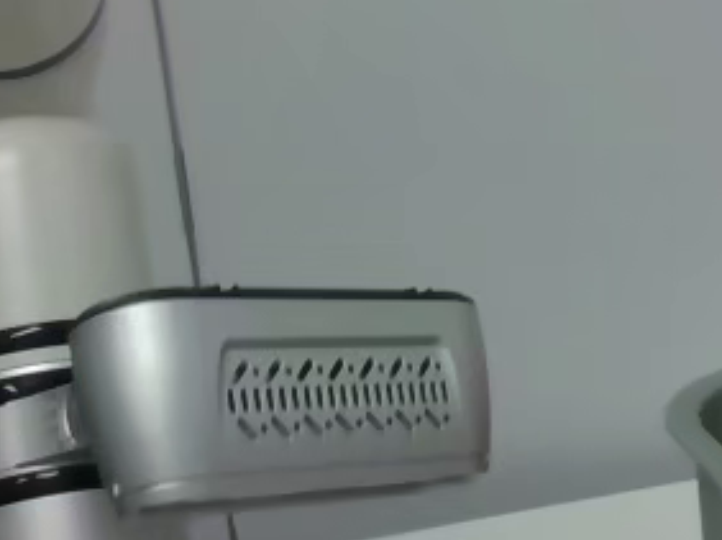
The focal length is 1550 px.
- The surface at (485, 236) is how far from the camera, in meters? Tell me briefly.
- Looking through the camera, the surface at (485, 236) is about 0.810 meters away.
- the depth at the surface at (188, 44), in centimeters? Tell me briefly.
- In this image, the depth of the surface at (188, 44) is roughly 76.4 centimeters.
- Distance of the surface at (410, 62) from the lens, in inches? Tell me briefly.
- Measured from the camera, the surface at (410, 62) is 30.6 inches away.
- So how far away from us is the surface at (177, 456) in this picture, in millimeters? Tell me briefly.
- From the viewpoint of this photo, the surface at (177, 456) is 347 millimeters away.
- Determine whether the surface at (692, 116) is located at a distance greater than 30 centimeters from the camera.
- yes
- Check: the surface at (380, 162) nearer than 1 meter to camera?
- yes
